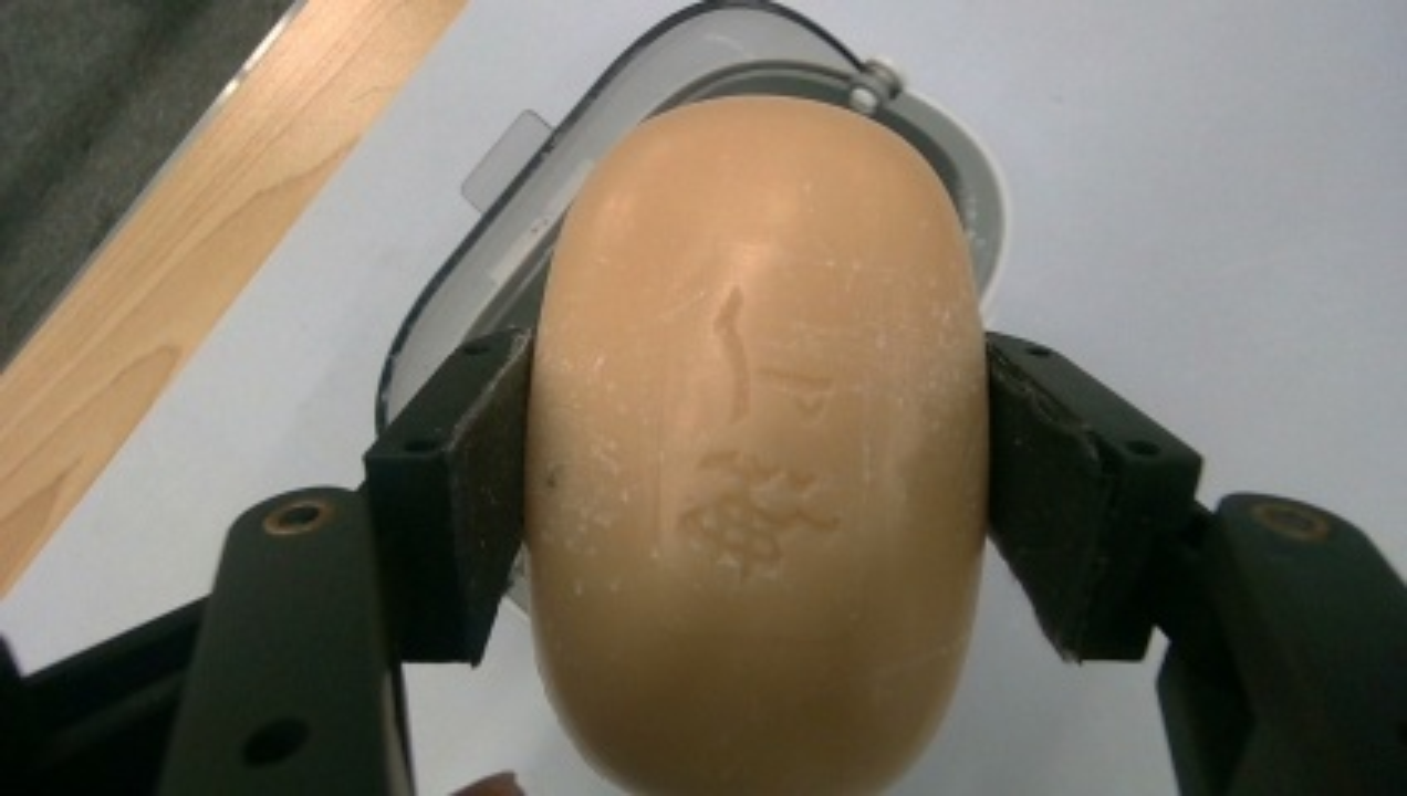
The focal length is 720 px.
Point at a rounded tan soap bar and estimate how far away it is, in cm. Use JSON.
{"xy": [758, 406], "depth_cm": 8.1}
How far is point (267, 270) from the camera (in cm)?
20.2
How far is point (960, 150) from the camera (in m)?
0.14
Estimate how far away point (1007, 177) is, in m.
0.19
